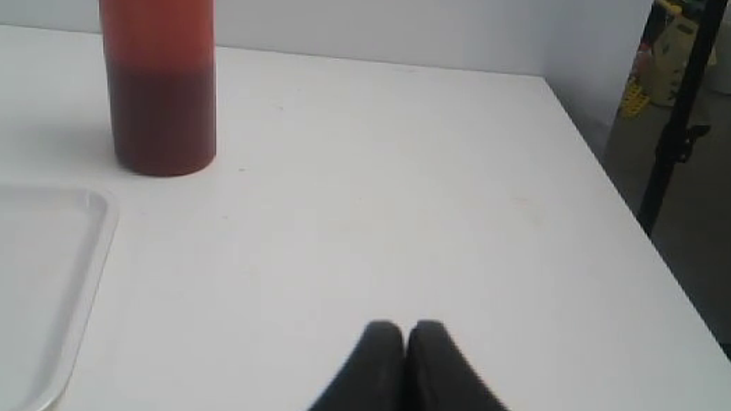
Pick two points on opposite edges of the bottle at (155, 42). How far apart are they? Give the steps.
Actual span: about 6.7 cm
Opposite edges: (104, 43), (214, 41)
Span in the image = sqrt((214 - 104)^2 + (43 - 41)^2) = 110 px
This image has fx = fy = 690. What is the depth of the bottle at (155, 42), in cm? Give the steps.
Distance = focal length * actual span / span in the image = 690 * 6.7 / 110 = 42.0 cm
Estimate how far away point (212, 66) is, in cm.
47.3
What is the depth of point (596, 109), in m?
0.754
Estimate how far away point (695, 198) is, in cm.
222.9
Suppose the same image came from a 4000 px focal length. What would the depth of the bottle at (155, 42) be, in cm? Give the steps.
Distance = focal length * actual span / span in the image = 4000 * 6.7 / 110 = 243.6 cm
